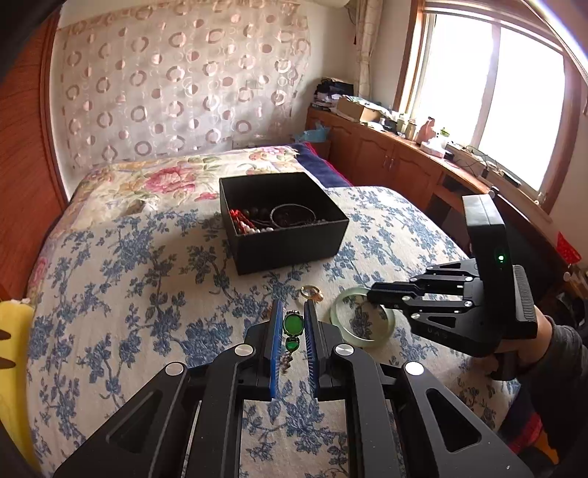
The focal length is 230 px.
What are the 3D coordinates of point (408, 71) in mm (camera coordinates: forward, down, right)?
(1294, -1528, 983)

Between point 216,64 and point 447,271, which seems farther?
point 216,64

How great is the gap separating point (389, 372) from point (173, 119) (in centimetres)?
211.6

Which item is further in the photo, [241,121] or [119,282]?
[241,121]

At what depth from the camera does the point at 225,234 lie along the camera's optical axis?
0.289 metres

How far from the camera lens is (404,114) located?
5.049 feet

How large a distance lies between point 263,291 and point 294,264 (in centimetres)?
5.4

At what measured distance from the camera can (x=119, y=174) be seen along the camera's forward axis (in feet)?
3.015

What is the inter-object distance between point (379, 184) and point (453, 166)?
0.571 meters

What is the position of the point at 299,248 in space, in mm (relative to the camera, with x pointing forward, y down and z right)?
(246, -2, 6)

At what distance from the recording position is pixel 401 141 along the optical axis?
1.280 meters

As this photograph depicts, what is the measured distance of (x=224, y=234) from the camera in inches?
11.31

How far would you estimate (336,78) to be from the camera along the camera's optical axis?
1.696 meters

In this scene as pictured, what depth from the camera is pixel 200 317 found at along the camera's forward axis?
19.7 centimetres

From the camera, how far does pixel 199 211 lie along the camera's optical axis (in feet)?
1.039

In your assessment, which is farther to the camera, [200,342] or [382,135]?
[382,135]

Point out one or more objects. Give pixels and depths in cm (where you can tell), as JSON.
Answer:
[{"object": "patterned curtain", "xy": [176, 85], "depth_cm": 129.8}, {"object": "gold pearl ring", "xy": [312, 293]}, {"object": "black open box", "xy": [283, 221], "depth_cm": 30.0}, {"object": "green-stone pendant necklace", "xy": [293, 325]}, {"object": "pale green jade bangle", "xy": [362, 340]}, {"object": "wooden cabinet", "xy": [386, 154], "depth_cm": 138.8}]

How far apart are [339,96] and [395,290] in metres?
2.126
